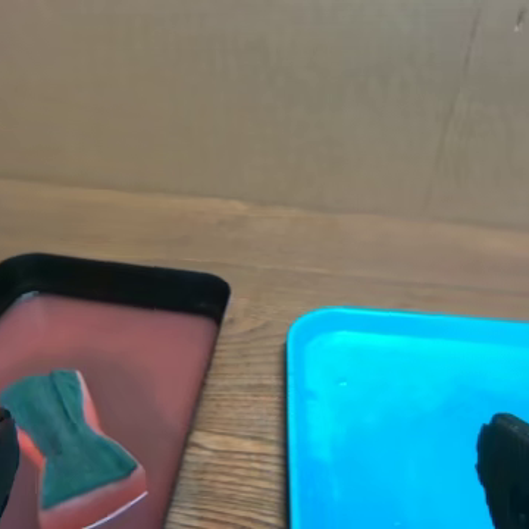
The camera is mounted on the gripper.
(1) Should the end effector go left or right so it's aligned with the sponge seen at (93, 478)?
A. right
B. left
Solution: B
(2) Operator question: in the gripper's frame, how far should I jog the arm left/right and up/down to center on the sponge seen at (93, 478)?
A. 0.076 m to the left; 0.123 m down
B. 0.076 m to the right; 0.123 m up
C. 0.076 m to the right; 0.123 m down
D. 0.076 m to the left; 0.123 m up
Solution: A
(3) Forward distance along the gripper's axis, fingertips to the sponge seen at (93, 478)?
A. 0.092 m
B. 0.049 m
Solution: A
